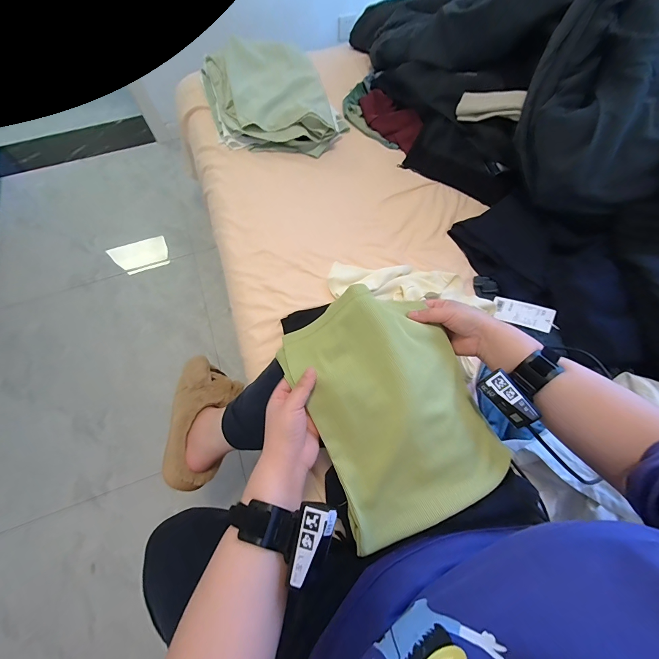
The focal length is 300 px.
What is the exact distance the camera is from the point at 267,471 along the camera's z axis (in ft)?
1.052

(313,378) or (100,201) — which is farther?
(100,201)

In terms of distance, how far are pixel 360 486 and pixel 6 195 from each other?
2163 millimetres

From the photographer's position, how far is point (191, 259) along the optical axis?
1294 mm

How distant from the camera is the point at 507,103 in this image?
26.83 inches

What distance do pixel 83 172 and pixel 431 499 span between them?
2.073 metres

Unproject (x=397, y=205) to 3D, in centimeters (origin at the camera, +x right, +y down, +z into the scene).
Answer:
(17.5, -32.1, 77.7)

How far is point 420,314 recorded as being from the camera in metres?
0.435

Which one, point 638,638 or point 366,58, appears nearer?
point 638,638

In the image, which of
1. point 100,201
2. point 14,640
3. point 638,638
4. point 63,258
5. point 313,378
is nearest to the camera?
point 638,638

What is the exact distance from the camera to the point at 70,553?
85.4 centimetres

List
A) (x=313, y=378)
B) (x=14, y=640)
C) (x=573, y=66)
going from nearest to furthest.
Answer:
(x=313, y=378)
(x=573, y=66)
(x=14, y=640)

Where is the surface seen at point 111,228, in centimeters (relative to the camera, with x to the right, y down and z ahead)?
(-100.4, -46.6, 138.3)

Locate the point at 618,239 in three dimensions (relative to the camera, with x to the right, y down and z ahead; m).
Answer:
(0.557, -0.174, 0.580)

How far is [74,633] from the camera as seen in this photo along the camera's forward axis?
0.763 m

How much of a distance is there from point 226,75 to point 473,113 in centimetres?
66.7

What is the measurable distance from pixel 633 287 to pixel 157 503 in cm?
127.0

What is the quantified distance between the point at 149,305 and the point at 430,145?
1.125m

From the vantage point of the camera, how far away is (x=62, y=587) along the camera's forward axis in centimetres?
81.5

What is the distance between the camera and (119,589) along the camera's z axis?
0.824m

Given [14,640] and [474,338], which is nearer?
[474,338]

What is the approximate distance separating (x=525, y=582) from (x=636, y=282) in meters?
0.567

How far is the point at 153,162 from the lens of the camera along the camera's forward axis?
151.4cm
